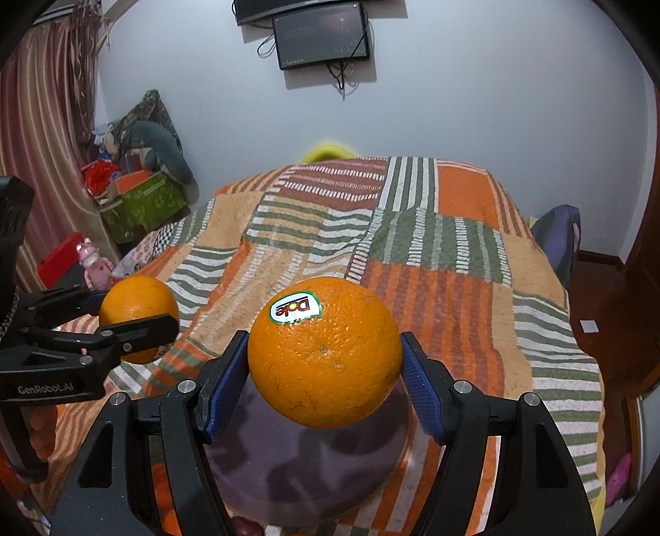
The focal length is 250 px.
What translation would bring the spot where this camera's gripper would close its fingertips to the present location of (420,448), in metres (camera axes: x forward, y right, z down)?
(0.020, 0.073, 0.096)

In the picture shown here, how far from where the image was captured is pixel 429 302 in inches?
10.70

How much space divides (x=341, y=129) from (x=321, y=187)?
0.775 m

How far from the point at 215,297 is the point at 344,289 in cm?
28.6

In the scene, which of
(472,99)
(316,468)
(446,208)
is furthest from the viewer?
(472,99)

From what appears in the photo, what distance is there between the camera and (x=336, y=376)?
0.274ft

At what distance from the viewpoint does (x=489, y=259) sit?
28.9 cm

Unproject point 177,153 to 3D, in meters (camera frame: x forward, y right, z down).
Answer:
(1.202, -0.848, -0.701)

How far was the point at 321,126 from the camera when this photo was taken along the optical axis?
3.429 feet

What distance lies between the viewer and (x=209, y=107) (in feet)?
3.477

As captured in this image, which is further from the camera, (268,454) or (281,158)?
(281,158)

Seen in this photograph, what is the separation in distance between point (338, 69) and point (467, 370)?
3.817ft

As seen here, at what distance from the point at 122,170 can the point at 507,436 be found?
1708 millimetres

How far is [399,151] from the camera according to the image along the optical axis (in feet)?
3.396

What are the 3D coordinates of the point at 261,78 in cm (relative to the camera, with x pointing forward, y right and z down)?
(92.6, -29.2, -93.0)

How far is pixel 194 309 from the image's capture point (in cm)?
33.2

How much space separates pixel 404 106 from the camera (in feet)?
2.917

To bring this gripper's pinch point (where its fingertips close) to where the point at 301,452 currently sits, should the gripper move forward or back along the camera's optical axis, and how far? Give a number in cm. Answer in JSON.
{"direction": "forward", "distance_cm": 3.7}

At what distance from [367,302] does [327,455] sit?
143 mm

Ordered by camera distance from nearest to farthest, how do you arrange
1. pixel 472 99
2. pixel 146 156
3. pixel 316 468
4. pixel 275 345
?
pixel 275 345 → pixel 316 468 → pixel 472 99 → pixel 146 156

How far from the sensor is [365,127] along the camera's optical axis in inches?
39.38

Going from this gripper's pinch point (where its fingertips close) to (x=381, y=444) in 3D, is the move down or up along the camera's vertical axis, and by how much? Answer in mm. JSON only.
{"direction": "down", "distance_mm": 89}

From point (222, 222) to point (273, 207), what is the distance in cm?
11.0

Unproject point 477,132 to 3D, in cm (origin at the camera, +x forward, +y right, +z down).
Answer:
(85.5, 69.0, -62.7)

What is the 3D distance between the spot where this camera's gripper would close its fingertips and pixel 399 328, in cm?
15.6

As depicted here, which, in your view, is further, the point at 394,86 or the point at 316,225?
the point at 394,86

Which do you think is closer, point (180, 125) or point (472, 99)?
point (472, 99)
